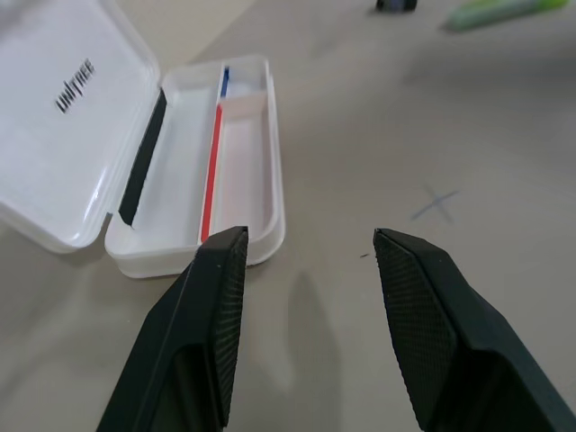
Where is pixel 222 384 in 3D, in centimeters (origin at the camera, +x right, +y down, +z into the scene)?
(-1.2, 3.1, 6.6)

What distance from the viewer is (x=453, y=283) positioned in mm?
68

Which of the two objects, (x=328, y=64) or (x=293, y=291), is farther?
(x=328, y=64)

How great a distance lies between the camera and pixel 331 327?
0.468 feet

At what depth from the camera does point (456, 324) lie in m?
0.060

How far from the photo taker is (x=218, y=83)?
295mm

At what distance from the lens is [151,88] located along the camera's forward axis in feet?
0.820

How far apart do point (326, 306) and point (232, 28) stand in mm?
349

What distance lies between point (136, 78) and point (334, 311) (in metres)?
0.201

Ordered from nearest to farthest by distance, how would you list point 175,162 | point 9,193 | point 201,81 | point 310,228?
point 9,193
point 310,228
point 175,162
point 201,81

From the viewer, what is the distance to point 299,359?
135 mm

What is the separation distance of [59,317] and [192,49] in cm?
29.4

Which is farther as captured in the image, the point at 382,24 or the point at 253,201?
the point at 382,24

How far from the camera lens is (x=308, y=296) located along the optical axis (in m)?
0.153

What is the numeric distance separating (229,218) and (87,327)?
3.25 inches

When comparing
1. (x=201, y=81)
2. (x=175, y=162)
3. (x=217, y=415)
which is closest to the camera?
(x=217, y=415)

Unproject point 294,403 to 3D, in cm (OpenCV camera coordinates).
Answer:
(0.2, 6.5, 12.4)

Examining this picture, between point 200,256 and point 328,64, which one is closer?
point 200,256

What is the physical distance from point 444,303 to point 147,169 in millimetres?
198

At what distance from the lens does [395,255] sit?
8.5 cm

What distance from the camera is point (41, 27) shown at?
0.167m

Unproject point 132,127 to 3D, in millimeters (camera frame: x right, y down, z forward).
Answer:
(-97, -57, 220)

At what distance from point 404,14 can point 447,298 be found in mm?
369
